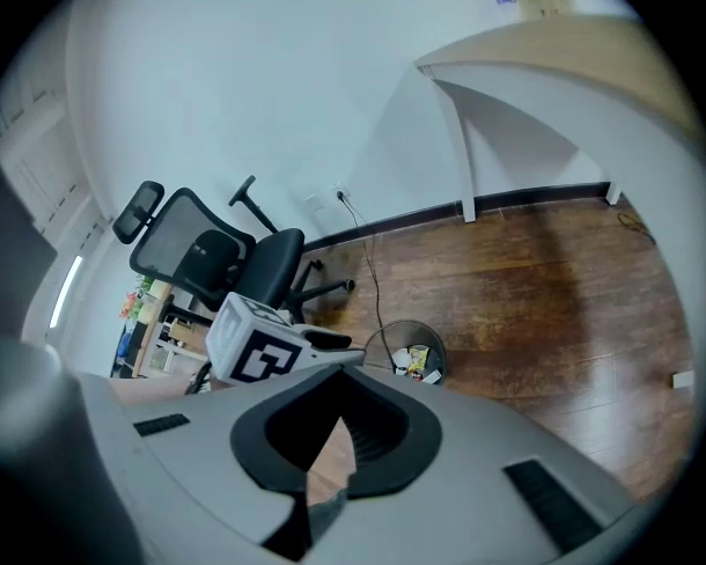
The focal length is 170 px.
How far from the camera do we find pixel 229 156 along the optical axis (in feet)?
2.372

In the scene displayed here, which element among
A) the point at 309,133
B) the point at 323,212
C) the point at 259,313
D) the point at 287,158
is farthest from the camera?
the point at 323,212

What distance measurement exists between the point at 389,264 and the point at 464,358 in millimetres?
579

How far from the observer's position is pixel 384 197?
2.851 feet

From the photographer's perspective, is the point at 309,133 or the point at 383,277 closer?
the point at 309,133

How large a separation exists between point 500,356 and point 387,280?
601 millimetres

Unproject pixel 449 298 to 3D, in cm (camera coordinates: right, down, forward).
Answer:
(41.2, 6.7, 69.3)

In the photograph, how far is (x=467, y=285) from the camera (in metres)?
0.675

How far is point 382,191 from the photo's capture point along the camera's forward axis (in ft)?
2.758

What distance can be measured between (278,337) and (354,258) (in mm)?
987

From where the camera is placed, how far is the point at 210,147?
0.657 meters

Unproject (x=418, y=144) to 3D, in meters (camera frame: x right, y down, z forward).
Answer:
(0.277, -0.572, 0.589)

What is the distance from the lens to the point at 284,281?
0.641 metres

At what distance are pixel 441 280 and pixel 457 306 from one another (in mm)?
141

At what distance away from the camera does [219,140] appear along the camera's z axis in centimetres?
62.7

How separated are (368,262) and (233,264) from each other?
785 mm

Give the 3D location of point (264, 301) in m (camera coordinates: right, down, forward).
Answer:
(-0.328, 0.072, 0.600)

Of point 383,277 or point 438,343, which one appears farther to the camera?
point 383,277

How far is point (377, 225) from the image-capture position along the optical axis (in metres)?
1.046

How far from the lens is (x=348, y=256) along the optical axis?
114.3 centimetres

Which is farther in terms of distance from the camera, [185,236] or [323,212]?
[323,212]

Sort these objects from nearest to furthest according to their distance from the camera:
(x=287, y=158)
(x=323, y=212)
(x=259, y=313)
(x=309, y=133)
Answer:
1. (x=259, y=313)
2. (x=309, y=133)
3. (x=287, y=158)
4. (x=323, y=212)

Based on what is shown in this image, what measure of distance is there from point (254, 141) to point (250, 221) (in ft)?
2.154
